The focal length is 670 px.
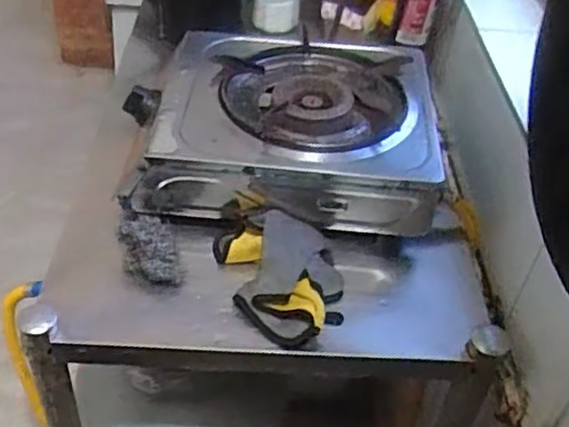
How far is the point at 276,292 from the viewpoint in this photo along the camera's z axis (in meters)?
0.70

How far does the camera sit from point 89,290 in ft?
2.45

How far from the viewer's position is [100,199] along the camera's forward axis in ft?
6.00

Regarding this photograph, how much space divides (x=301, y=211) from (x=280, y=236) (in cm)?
5.3

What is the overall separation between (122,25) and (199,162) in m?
1.64

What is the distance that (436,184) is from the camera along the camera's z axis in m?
0.72

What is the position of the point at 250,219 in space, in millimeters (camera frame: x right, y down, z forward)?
(-38, 7, 764)

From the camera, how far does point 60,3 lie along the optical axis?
230.2cm

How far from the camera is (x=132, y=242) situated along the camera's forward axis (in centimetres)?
71.6

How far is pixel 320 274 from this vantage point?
707 mm

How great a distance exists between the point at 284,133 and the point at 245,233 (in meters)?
0.12

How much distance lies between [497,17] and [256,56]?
0.34 m

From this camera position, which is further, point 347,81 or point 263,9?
point 263,9

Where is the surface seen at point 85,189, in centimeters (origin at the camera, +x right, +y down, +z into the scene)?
(-56.0, -6.7, 187.6)

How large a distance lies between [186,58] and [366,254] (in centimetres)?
35.0

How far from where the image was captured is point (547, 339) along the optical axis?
688 mm

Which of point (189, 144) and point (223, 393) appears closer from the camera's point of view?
point (189, 144)

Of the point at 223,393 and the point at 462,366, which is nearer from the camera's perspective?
the point at 462,366

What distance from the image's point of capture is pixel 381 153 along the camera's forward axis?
751 millimetres

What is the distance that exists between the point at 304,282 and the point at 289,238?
2.11 inches

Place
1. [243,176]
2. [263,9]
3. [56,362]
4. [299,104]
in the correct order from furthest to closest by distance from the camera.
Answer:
1. [263,9]
2. [299,104]
3. [243,176]
4. [56,362]

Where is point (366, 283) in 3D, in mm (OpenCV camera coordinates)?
(94, 81, 779)

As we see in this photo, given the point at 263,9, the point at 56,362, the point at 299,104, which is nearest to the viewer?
the point at 56,362
